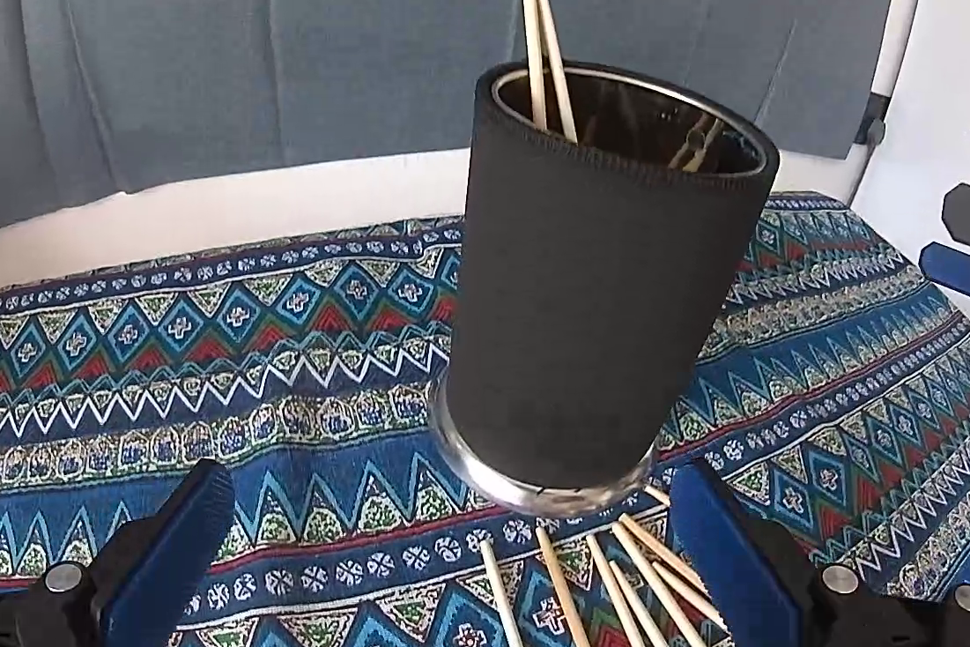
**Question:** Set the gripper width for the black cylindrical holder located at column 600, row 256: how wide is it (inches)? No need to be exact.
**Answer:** 4

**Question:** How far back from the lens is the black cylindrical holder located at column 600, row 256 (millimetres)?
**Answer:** 151

